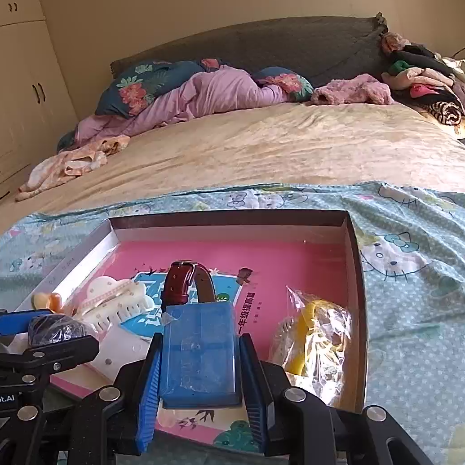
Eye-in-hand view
> For a 5.6 centimetres opening, is the small blue box at 200,350 narrow enough? Reply YES or NO.
YES
> Camera-to-small blue box at 200,350 range?
about 10.1 centimetres
